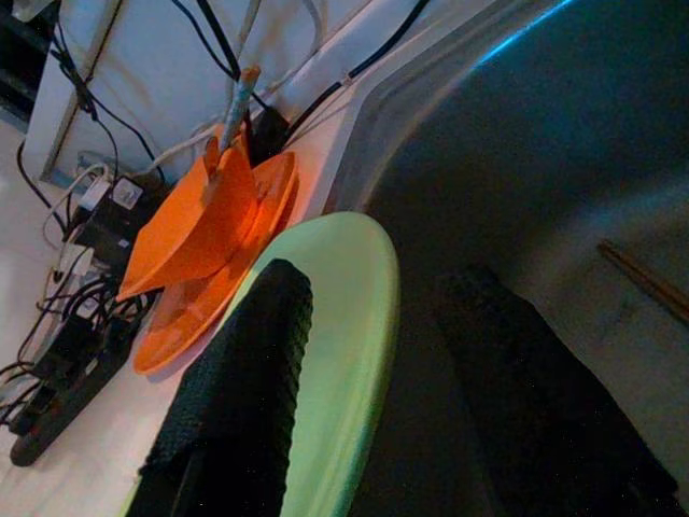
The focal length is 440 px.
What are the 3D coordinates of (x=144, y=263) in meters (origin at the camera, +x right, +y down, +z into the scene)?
(-0.177, 0.009, 0.397)

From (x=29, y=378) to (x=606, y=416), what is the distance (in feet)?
2.72

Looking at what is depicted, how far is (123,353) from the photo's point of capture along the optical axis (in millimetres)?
499

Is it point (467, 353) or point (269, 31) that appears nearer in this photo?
point (467, 353)

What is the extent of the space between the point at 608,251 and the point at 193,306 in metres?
0.33

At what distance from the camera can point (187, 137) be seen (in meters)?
0.55

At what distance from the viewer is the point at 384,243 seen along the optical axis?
0.502ft

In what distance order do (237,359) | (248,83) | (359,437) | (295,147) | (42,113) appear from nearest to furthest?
(237,359), (359,437), (248,83), (295,147), (42,113)

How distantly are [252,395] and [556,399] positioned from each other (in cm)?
4.4

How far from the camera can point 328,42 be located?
1.257ft

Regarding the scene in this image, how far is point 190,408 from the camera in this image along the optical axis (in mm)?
63

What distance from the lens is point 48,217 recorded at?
743 millimetres

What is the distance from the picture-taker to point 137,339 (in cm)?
50.7

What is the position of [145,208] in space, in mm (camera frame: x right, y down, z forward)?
(-281, -65, 634)

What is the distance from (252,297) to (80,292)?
628 millimetres

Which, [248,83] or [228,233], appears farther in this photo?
[228,233]

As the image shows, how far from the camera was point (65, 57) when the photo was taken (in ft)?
1.56

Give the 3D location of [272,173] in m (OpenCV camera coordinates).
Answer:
(-0.059, -0.070, 0.385)

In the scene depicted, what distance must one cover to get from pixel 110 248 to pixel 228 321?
635 millimetres

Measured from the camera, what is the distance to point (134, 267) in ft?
1.33

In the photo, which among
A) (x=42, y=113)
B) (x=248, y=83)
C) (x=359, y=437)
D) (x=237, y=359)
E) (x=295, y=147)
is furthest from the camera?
(x=42, y=113)

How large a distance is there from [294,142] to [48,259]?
541mm

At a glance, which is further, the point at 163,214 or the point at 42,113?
the point at 42,113
